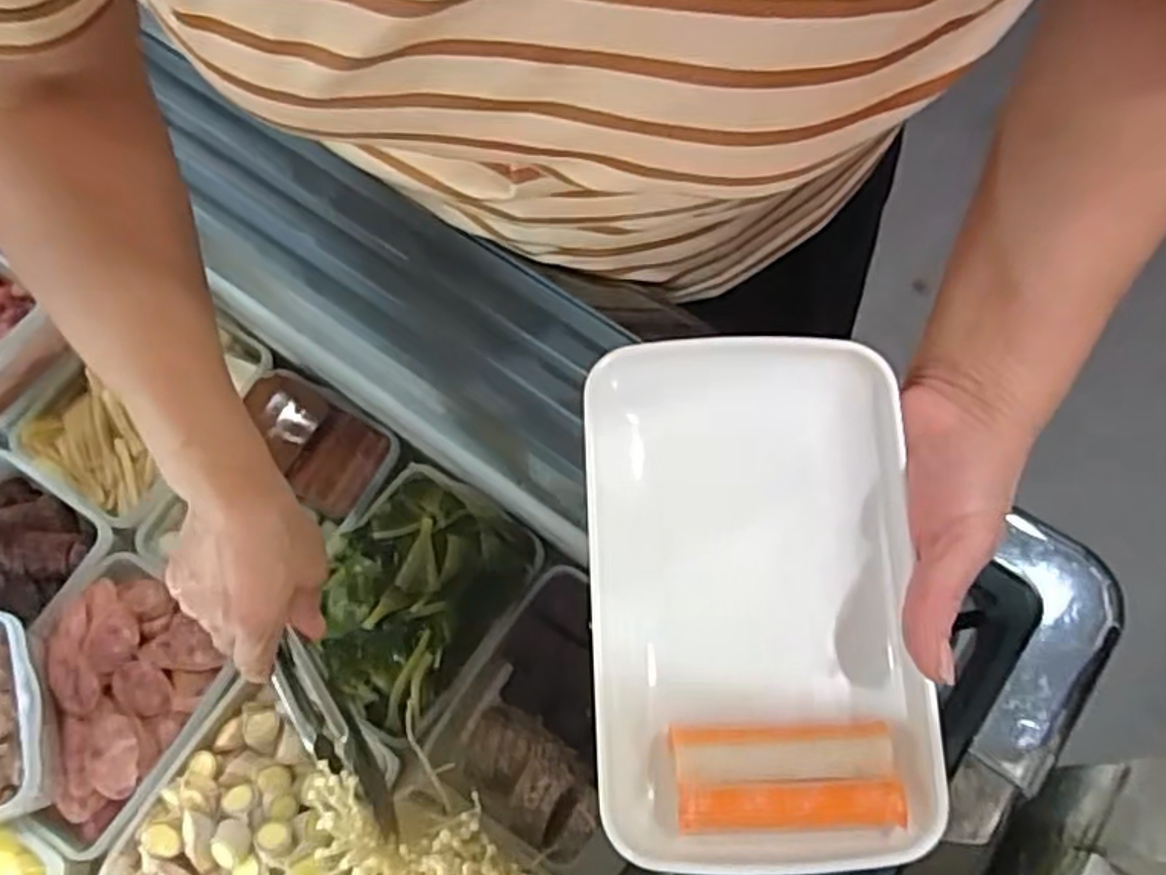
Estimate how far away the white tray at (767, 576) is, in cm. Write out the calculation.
Edges: (757, 340), (777, 874)
Actual size ≈ 22.0 cm
Size in the image = √((777 − 757)² + (874 − 340)²) = 534 px
Focal length ≈ 870 px
Distance from the camera = focal length × actual size ÷ size in the image = 870 × 22.0 ÷ 534 = 35.8 cm
